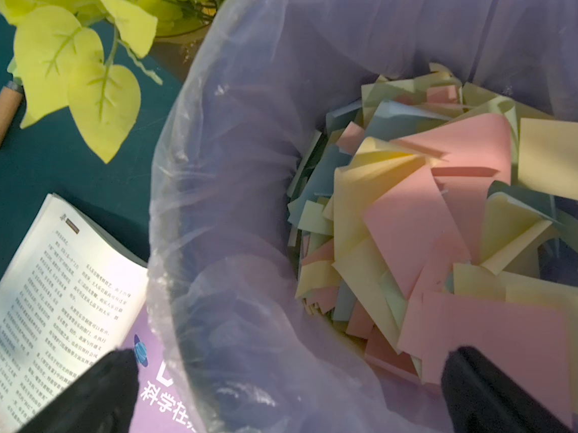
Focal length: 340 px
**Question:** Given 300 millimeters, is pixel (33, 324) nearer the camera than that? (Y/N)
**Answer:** N

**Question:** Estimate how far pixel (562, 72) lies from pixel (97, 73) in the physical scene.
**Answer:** 251 millimeters

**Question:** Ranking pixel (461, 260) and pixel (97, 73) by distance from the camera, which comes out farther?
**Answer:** Pixel (461, 260)

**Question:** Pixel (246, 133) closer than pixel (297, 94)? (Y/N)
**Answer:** Y

